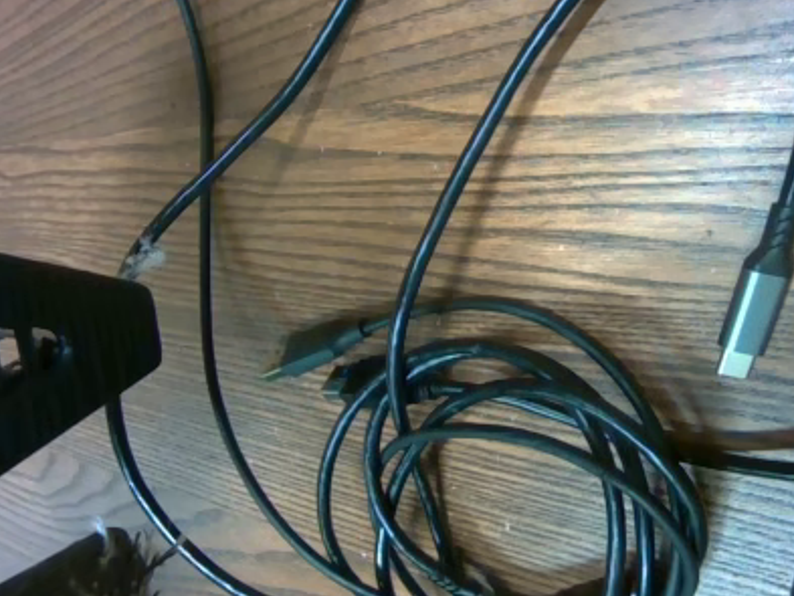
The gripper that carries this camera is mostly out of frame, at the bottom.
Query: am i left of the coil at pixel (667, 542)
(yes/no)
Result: Yes
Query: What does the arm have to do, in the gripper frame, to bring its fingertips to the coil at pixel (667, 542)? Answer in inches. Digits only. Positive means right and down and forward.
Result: [+2.0, +2.1, +2.5]
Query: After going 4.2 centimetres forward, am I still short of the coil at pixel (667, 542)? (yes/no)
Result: Yes
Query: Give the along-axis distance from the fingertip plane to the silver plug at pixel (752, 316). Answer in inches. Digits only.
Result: 2.7
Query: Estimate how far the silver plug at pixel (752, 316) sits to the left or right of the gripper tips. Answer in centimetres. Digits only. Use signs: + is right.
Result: +6.3
